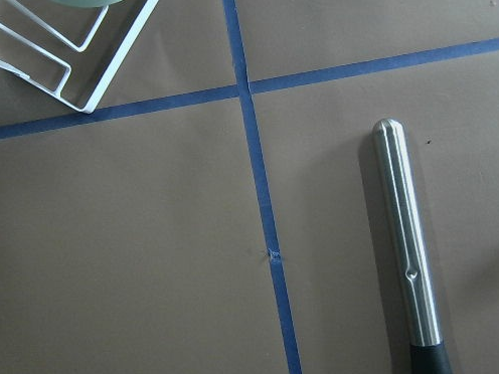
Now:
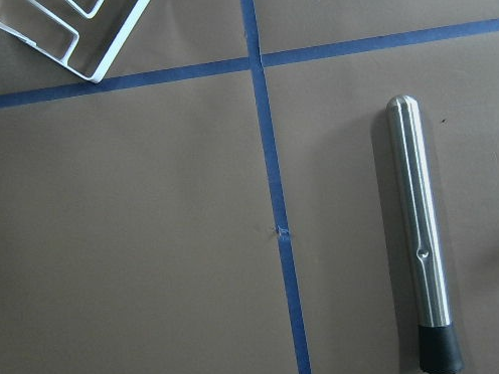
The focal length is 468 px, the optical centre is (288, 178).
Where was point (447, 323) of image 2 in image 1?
[437, 341]
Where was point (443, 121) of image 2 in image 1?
[428, 142]
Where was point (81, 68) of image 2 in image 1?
[74, 100]
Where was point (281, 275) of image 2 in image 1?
[273, 298]
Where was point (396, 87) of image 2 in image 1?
[382, 111]
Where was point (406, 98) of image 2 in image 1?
[391, 121]
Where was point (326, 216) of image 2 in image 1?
[316, 238]
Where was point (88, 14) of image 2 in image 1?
[79, 48]
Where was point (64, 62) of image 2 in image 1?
[57, 94]
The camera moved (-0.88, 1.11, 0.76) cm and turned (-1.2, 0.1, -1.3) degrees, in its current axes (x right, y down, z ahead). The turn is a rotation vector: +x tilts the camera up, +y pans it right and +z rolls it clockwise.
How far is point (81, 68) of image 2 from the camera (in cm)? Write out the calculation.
Match in image 1: (74, 100)
Lens distortion: small
Without the rotation = (74, 100) rotated by (1.2, -0.1, 1.3) degrees = (74, 85)
Disparity in y = 85 − 68 = 17 px
Pixels from centre = 85 − 178 = -93 px
Depth = (focal length × move down − pixels from centre × move ahead) / disparity = (468 × 1.11 − (-93) × 0.76) / 17 = (519.48 − (-70.68)) / 17 = 590.16 / 17 = 34.7 cm
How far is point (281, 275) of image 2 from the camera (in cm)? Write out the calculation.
Match in image 1: (273, 298)
Lens distortion: small
Without the rotation = (273, 298) rotated by (1.2, -0.1, 1.3) degrees = (270, 287)
Disparity in y = 287 − 275 = 12 px
Pixels from centre = 287 − 178 = 109 px
Depth = (focal length × move down − pixels from centre × move ahead) / disparity = (468 × 1.11 − 109 × 0.76) / 12 = (519.48 − 82.84) / 12 = 436.64 / 12 = 36.4 cm
